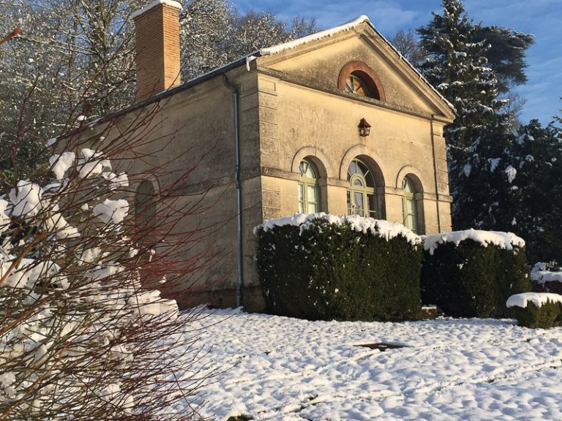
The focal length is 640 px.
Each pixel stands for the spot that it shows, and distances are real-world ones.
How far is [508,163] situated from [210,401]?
1851 cm

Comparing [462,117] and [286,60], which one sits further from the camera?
[462,117]

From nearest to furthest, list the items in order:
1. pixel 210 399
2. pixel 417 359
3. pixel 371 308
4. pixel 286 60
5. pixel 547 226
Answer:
pixel 210 399, pixel 417 359, pixel 371 308, pixel 286 60, pixel 547 226

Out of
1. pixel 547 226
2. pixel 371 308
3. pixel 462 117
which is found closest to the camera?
pixel 371 308

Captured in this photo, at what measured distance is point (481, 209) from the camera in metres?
23.0

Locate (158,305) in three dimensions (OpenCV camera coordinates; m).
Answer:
(-0.71, 0.56, 3.74)

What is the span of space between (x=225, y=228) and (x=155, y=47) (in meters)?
5.80

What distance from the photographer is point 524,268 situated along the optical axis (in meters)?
13.4

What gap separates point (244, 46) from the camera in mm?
29875

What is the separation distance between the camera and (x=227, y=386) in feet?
22.0

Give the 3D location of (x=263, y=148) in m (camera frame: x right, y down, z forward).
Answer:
(-0.35, -1.26, 13.13)

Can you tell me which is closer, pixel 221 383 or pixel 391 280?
pixel 221 383

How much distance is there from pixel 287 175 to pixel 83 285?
10440 millimetres

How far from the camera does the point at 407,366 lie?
25.3 feet

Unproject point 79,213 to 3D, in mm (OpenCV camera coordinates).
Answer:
(-1085, 18, 3461)

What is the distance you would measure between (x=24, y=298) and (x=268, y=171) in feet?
33.4

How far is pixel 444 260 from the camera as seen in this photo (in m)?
13.1

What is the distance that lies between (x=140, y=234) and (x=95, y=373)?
0.79m

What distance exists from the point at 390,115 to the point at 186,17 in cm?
1287

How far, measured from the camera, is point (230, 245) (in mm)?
13336

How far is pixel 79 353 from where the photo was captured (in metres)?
3.34

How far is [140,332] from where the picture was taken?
3438 millimetres

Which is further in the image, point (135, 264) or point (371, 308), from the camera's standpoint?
point (371, 308)
